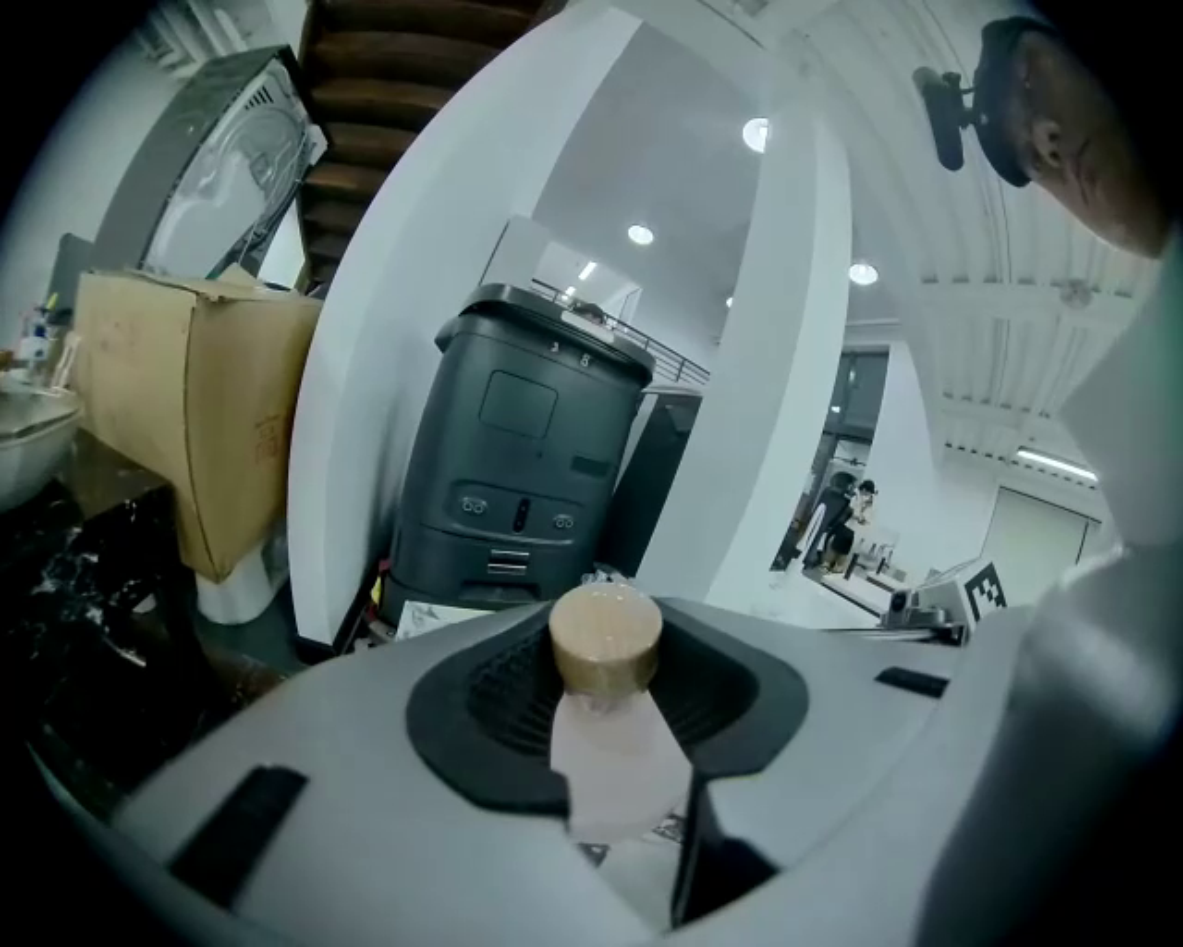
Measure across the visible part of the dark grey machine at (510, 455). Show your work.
Real size ≈ 51.2 cm
Edge pixels: (419, 426), (611, 488)
Size in pixels = √((611 − 419)² + (488 − 426)²) = 202 px
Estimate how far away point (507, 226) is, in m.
1.309
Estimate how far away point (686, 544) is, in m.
0.632
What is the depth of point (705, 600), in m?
0.537
